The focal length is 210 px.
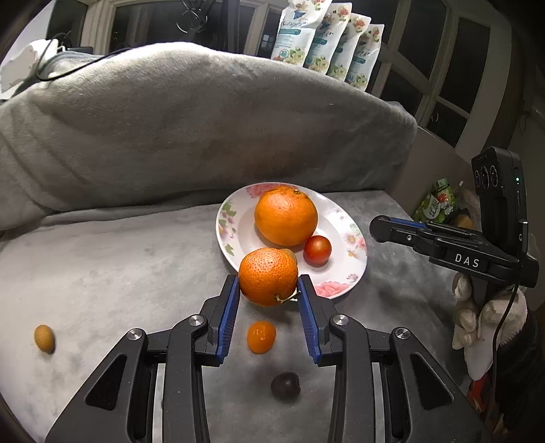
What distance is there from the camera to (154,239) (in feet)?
0.703

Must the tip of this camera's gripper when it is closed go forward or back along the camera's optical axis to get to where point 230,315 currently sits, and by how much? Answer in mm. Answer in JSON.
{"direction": "back", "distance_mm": 41}

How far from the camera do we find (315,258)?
0.737ft

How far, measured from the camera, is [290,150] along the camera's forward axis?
26.9 cm

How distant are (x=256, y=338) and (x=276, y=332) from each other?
0.019 m

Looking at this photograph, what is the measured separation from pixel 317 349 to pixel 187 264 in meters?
0.170

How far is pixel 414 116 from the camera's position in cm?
135.8

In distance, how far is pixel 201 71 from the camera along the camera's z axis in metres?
0.156

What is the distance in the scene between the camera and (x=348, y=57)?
1.118ft

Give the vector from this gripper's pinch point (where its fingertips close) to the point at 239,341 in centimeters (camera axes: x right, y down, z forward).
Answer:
(-2.5, 6.5, 3.1)

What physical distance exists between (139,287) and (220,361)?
150 millimetres

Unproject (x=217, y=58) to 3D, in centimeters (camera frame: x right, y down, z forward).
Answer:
(-5.2, -17.2, 15.9)

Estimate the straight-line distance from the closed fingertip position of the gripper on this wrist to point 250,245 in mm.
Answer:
107

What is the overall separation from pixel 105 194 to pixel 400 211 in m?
0.519

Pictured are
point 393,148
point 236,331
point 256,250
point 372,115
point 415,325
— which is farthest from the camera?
point 393,148

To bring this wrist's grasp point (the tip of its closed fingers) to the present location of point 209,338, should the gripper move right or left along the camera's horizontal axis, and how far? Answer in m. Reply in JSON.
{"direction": "left", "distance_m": 0.023}

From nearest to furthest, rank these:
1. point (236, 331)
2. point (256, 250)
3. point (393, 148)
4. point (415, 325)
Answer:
point (256, 250) < point (236, 331) < point (415, 325) < point (393, 148)

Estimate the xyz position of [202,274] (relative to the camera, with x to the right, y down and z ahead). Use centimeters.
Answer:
(-6.7, 4.8, 20.0)

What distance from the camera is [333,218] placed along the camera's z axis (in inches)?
11.06

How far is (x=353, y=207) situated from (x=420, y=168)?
1.149ft

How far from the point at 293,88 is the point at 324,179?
0.553ft

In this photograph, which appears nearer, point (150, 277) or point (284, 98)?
point (150, 277)

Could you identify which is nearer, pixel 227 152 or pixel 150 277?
pixel 150 277

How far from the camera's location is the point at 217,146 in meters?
0.217

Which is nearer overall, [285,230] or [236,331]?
[236,331]

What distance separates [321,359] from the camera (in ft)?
0.215

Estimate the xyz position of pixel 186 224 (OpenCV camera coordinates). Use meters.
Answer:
(-0.100, -0.003, 0.242)
